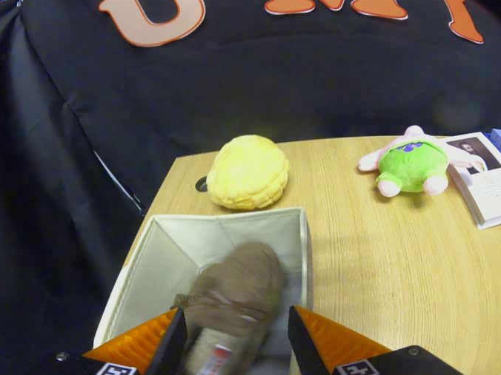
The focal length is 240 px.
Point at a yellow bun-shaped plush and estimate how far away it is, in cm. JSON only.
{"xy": [247, 172], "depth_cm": 40.5}
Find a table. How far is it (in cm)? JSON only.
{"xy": [423, 276], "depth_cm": 28.4}
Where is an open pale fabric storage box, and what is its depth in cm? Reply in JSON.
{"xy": [141, 268], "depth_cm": 26.2}
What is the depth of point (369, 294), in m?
0.301
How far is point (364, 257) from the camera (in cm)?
34.4
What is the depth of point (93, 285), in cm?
73.7
